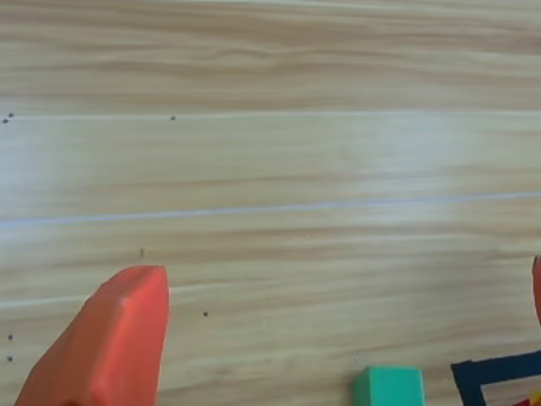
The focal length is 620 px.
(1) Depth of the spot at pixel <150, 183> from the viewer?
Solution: About 51.9 centimeters from the camera.
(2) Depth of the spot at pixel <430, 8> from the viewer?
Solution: About 69.8 centimeters from the camera.
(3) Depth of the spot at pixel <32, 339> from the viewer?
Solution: About 43.7 centimeters from the camera.
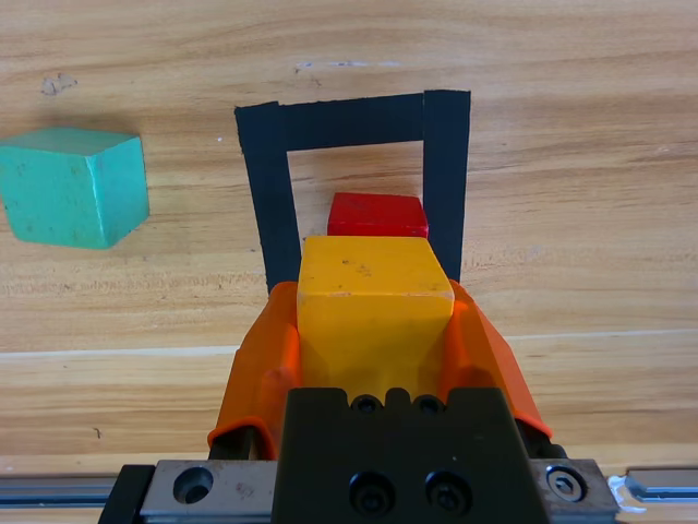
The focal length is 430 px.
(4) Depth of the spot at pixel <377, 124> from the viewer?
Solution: About 18.8 centimeters from the camera.
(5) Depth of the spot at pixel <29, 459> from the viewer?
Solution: About 30.6 centimeters from the camera.
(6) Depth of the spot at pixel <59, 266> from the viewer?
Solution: About 22.9 centimeters from the camera.
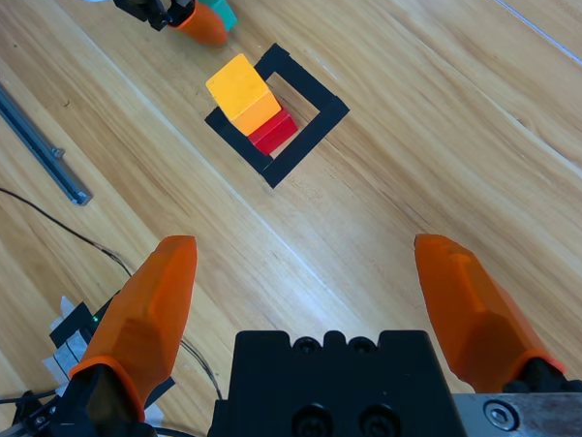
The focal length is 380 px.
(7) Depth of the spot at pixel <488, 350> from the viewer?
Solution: About 10.0 centimeters from the camera.
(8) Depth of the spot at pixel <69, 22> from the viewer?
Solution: About 42.6 centimeters from the camera.
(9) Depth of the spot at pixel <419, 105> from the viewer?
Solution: About 34.0 centimeters from the camera.
